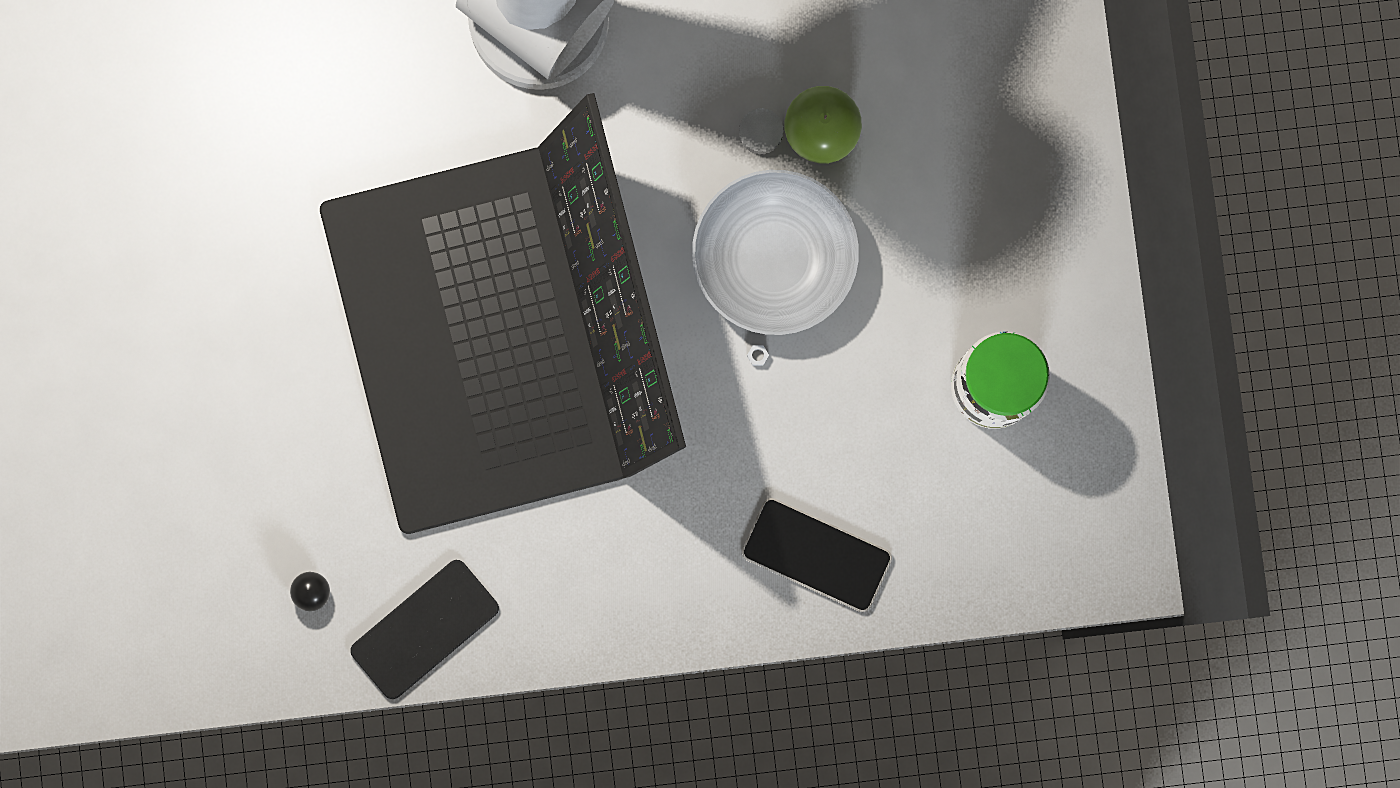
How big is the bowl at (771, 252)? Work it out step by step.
True size: about 16.8 cm
Edges: (692, 252), (858, 252)
Apparent size = 858 - 692 = 166 px
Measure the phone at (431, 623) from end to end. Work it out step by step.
True size: about 14.5 cm
Edges: (369, 675), (480, 582)
Apparent size = sqrt((480 - 369)^2 + (675 - 582)^2) = 145 px
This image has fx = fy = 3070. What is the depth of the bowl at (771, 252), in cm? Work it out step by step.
Depth = focal length * true size / apparent size = 3070 * 16.8 / 166 = 310.7 cm
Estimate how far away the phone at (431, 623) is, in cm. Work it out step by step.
Depth = focal length * true size / apparent size = 3070 * 14.5 / 145 = 307.0 cm
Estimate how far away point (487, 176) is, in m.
3.120
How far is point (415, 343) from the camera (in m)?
3.102
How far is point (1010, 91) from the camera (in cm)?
314.9
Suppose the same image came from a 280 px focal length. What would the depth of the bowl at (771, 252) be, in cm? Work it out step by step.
Depth = focal length * true size / apparent size = 280 * 16.8 / 166 = 28.3 cm
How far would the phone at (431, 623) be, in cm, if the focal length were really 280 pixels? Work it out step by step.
Depth = focal length * true size / apparent size = 280 * 14.5 / 145 = 28.0 cm
